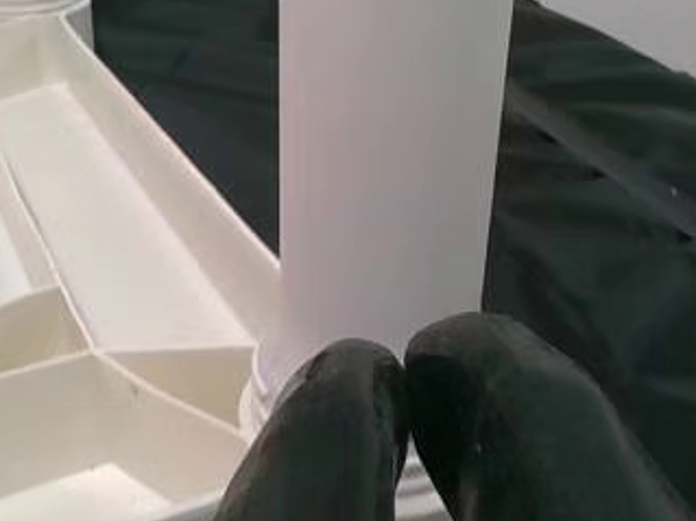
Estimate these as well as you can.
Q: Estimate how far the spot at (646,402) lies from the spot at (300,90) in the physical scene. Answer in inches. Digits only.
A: 5.0
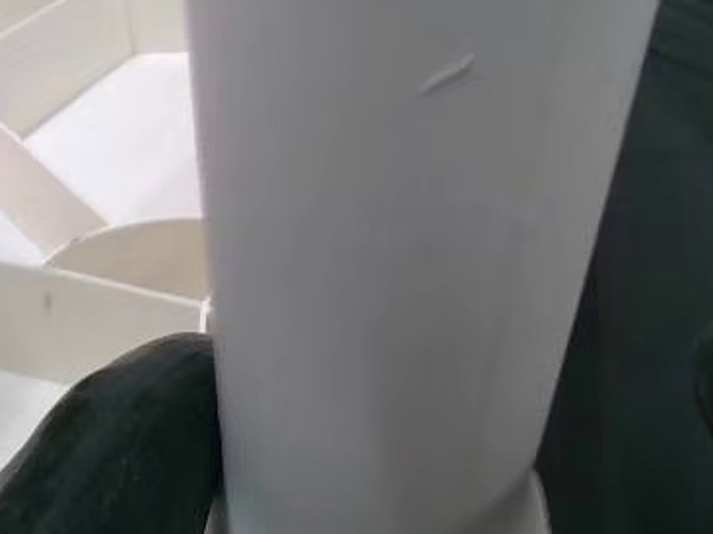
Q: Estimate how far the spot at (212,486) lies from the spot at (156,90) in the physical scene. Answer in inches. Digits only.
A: 8.2
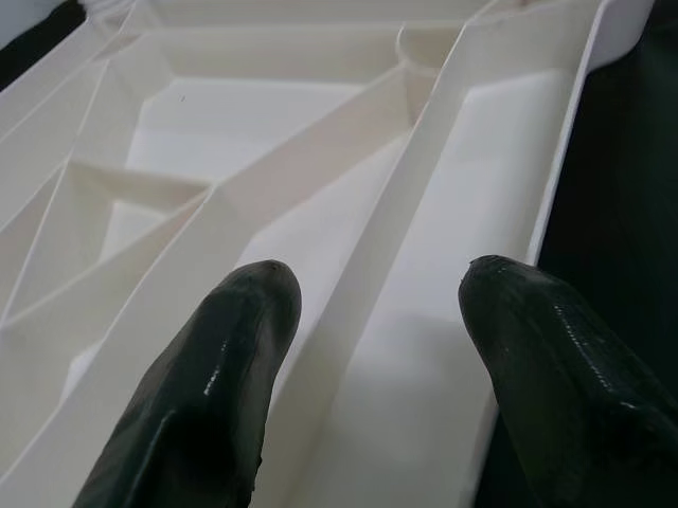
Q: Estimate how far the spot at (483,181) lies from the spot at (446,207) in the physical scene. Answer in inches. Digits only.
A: 0.7
